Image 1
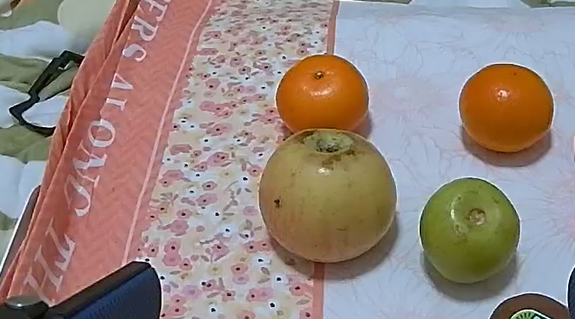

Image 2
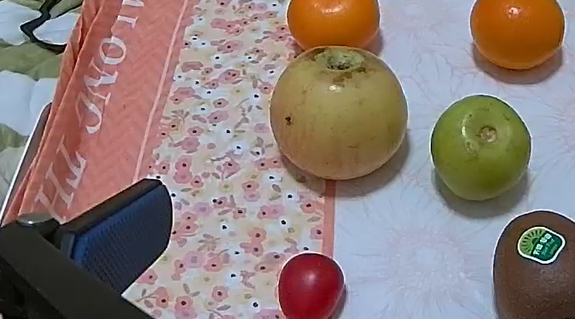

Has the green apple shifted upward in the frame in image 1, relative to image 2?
no

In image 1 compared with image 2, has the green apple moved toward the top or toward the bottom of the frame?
toward the bottom

